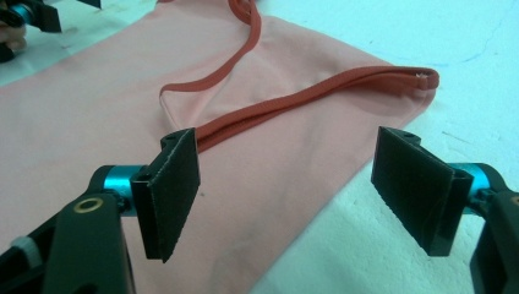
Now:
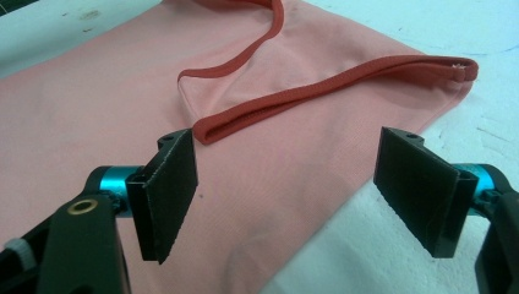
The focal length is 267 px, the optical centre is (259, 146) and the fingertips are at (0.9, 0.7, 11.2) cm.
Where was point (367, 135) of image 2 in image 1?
[343, 142]
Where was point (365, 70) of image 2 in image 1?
[339, 80]
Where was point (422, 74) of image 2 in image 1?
[391, 83]
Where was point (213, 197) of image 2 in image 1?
[198, 207]
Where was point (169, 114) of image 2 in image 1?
[152, 128]
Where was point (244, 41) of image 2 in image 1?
[223, 54]
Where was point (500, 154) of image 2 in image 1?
[463, 156]
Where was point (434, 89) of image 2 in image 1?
[402, 97]
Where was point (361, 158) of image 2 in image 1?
[338, 164]
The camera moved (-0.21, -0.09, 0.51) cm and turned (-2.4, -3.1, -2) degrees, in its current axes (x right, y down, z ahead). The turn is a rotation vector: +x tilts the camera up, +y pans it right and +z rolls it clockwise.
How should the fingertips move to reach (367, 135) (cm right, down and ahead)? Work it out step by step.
Same point in image 1: (343, 142)
Lens distortion: small
Without the rotation = (343, 142) rotated by (2.4, 3.1, 2) degrees = (360, 134)
Disparity in x = 360 - 367 = -7 px, too small to triangulate
Depth ~ 14.2 cm
Right of the camera = (x - centre x) * depth / focal length = (367 - 259) * 14.2 / 267 = 5.7 cm
Down from the camera = (y - centre y) * depth / focal length = (135 - 146) * 14.2 / 267 = -0.6 cm
From the fingertips = (right, down, depth) - fingertips = (5.7, -0.6, 14.2) - (0.9, 0.7, 11.2) = (4.8, -1.3, 3.0) cm
If I closed now, would that point be between the fingertips? no
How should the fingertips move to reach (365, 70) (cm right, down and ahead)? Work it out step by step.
Same point in image 1: (339, 80)
Lens distortion: small
Without the rotation = (339, 80) rotated by (2.4, 3.1, 2) degrees = (359, 70)
Disparity in x = 359 - 365 = -6 px, too small to triangulate
Depth ~ 16.1 cm
Right of the camera = (x - centre x) * depth / focal length = (365 - 259) * 16.1 / 267 = 6.4 cm
Down from the camera = (y - centre y) * depth / focal length = (70 - 146) * 16.1 / 267 = -4.6 cm
From the fingertips = (right, down, depth) - fingertips = (6.4, -4.6, 16.1) - (0.9, 0.7, 11.2) = (5.5, -5.3, 4.9) cm
If I closed now, would that point be between the fingertips? no
